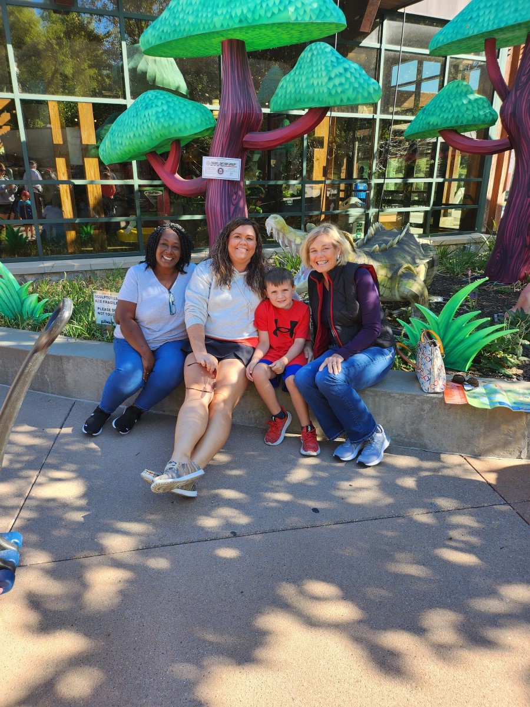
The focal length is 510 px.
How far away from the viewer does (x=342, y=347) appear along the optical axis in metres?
3.09

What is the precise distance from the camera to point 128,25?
23.4 ft

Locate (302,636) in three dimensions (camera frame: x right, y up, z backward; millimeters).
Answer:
(140, -1056, -1893)

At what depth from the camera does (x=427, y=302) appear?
459 centimetres

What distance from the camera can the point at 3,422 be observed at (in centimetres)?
152

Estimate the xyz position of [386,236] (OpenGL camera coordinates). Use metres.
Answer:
(1.29, 1.24, -5.35)

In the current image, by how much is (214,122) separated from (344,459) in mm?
3292

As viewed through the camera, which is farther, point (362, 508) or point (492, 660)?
point (362, 508)

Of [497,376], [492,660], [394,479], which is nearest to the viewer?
[492,660]

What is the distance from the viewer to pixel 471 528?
97.2 inches

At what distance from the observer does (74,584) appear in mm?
2143

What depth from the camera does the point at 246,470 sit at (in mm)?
2973

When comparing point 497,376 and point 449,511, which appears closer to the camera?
point 449,511

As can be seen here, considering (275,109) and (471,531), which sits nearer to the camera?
(471,531)

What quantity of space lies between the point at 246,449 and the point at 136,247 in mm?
5489

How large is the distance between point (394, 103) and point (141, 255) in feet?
15.7

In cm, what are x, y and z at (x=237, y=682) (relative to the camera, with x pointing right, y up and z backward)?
(-9, -111, -171)

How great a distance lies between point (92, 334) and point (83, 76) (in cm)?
468

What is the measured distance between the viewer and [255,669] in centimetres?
176

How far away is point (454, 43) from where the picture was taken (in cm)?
583

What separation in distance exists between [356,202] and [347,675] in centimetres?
841

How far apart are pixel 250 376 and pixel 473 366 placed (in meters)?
1.62

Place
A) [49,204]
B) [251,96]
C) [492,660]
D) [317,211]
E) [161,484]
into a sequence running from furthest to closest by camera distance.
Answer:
1. [317,211]
2. [49,204]
3. [251,96]
4. [161,484]
5. [492,660]
